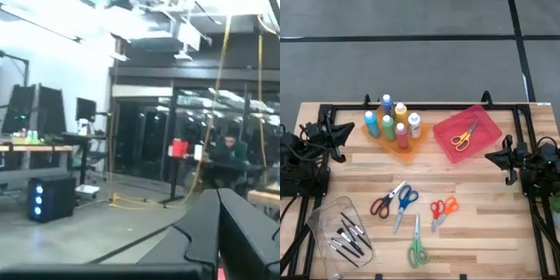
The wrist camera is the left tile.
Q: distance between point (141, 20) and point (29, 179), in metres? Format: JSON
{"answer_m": 2.816}
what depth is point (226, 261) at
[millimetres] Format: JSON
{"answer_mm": 84}
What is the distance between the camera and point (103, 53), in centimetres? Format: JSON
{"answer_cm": 564.7}
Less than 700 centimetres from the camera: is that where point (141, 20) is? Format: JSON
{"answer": true}
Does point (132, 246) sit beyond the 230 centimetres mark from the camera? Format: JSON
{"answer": true}
